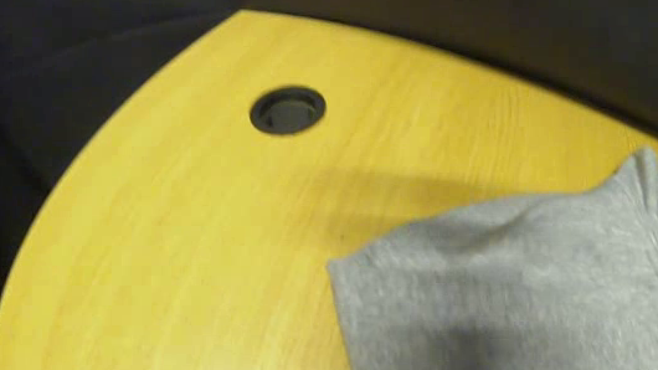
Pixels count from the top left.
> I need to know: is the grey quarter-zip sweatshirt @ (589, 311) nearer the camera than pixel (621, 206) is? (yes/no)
Yes
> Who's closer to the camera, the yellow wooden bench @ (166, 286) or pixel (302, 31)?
yellow wooden bench @ (166, 286)
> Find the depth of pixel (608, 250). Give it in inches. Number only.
7.6
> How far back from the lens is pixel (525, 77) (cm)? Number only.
31.1
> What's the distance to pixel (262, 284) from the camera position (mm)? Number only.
208
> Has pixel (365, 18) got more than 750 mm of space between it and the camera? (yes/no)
No
